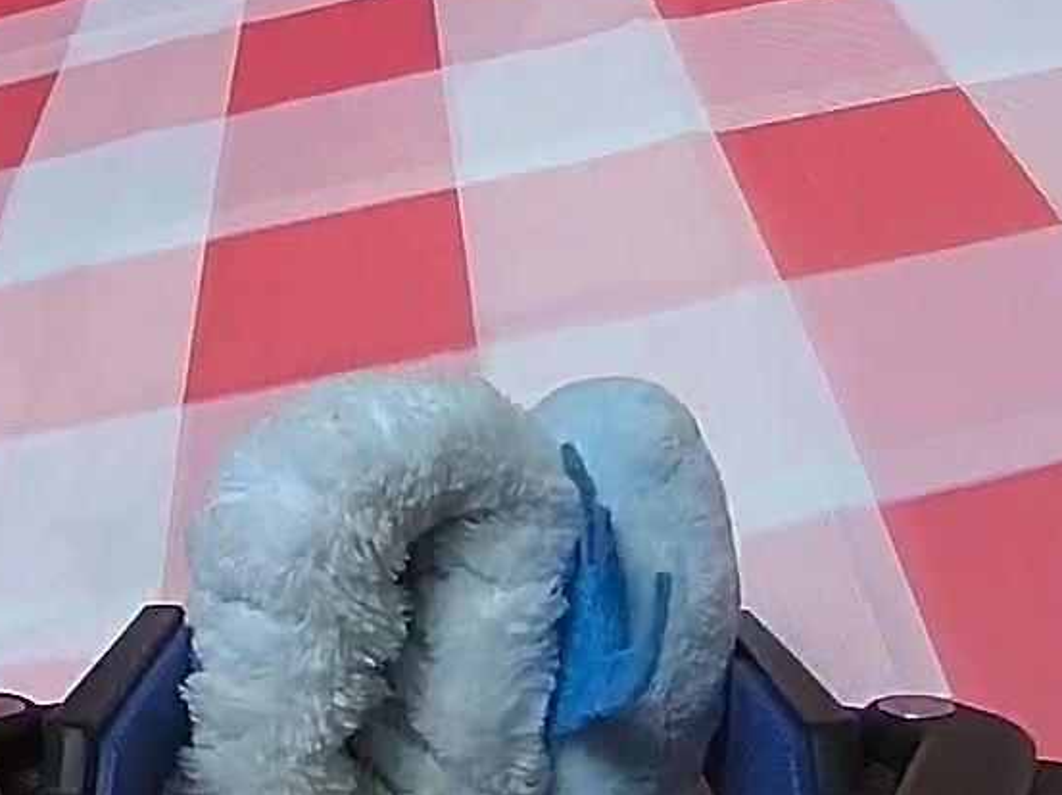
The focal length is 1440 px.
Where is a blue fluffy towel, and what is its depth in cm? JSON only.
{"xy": [467, 611], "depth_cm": 11.7}
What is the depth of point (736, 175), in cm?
26.4
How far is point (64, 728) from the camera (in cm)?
10.2
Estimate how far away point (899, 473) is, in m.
0.194
